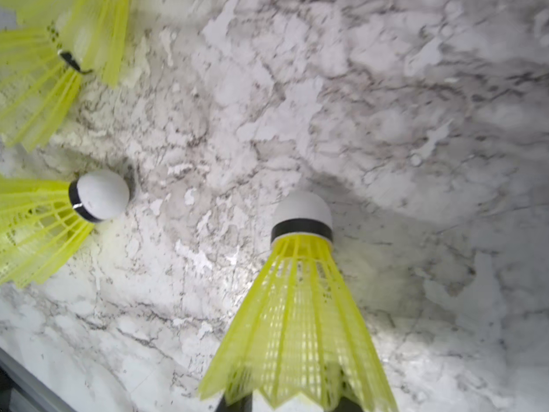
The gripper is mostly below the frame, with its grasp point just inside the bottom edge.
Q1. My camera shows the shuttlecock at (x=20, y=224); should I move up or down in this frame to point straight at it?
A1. up

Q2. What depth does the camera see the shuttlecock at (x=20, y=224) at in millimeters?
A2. 167

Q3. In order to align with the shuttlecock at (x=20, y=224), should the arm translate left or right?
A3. left

